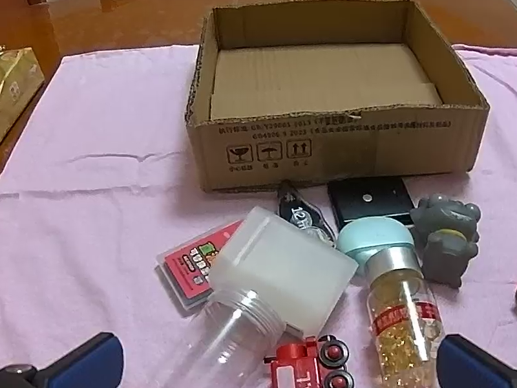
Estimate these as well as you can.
Considering only width, is the white container near (270, 257) narrow enough to pass between fingers opened to 0.029m? (Y/N)
=> N
to bring the white container near (270, 257) to the cardboard box near (305, 91), closer to camera or farther from camera?
=> farther
To get to the white container near (270, 257), does the cardboard box near (305, 91) need to travel up or down in the frame?
=> down
